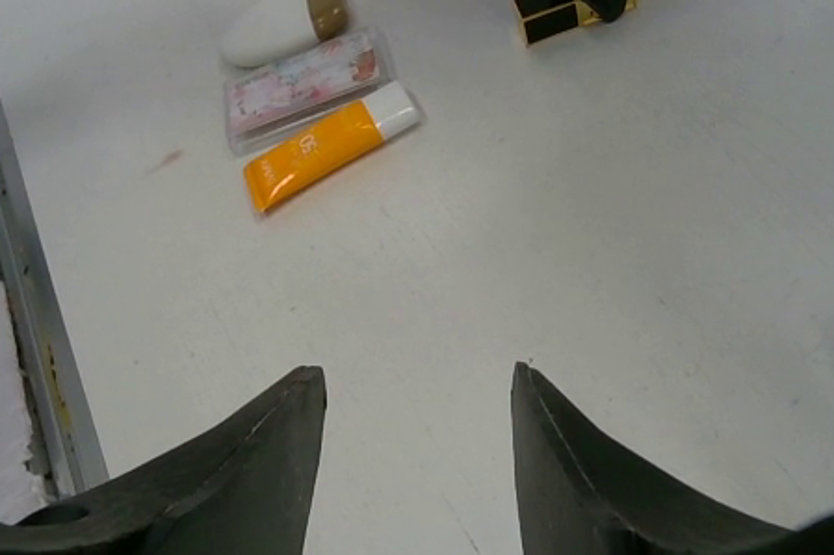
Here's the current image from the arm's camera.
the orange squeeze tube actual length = 0.116 m.
